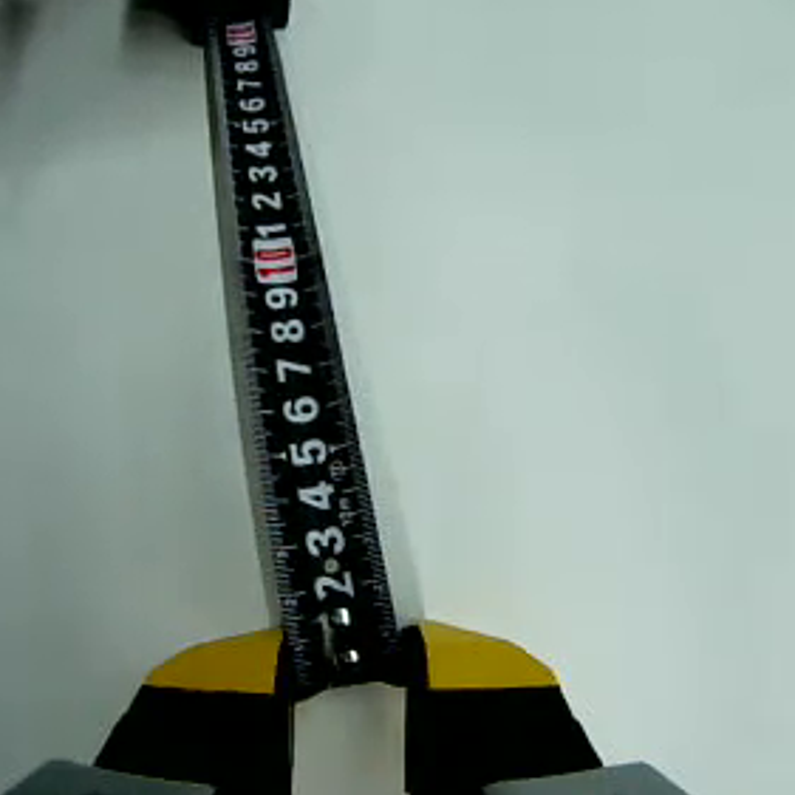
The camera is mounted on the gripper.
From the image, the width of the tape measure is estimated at 24 mm.
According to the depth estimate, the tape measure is 118 mm from the camera.
